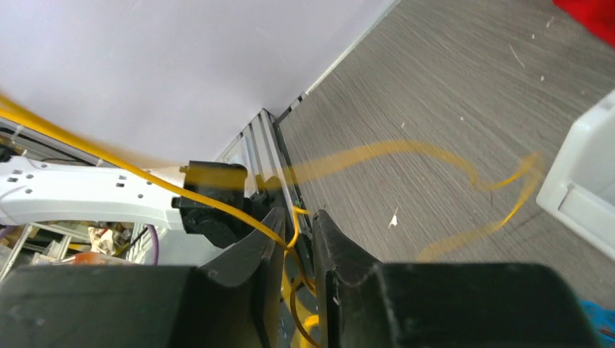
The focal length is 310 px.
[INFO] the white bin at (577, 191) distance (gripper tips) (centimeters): 17.7
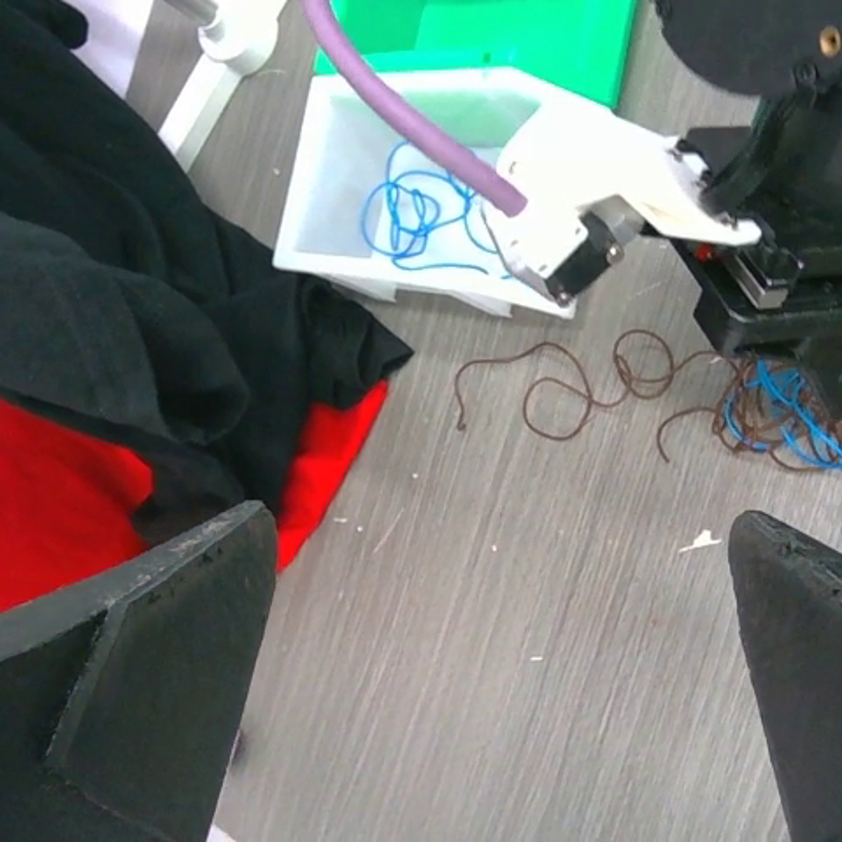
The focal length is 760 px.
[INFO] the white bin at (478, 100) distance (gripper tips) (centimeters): 34.4
